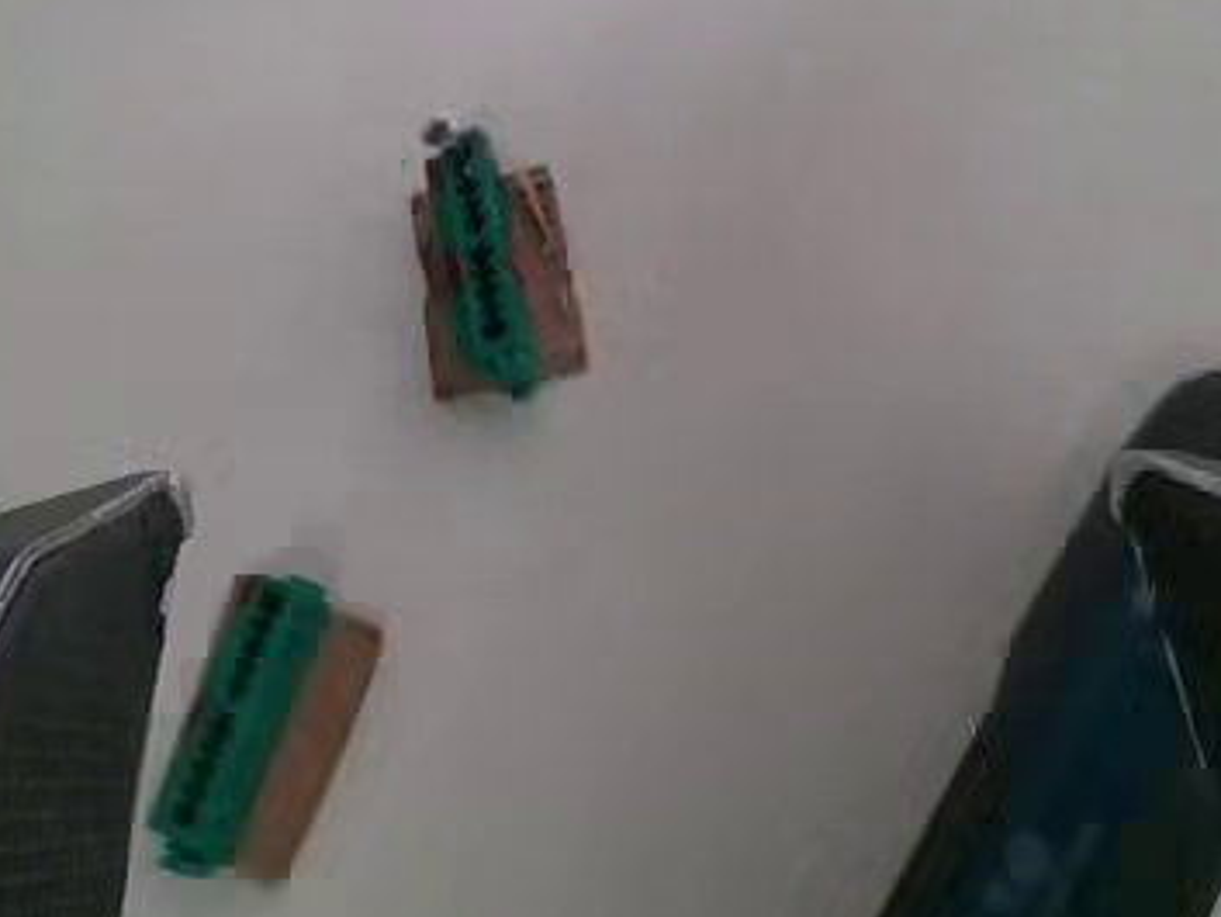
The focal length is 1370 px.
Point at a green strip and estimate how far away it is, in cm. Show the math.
Position in the image: (257, 676)
Opposite edges: (178, 871), (294, 579)
Apparent span = √((294 − 178)² + (871 − 579)²) = 314 px
Actual span ≈ 4.4 cm
Distance = focal length × actual span / apparent span = 1370 × 4.4 / 314 = 19.2 cm
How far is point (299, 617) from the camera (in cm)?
19.6
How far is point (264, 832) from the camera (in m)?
0.195
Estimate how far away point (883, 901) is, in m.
0.183
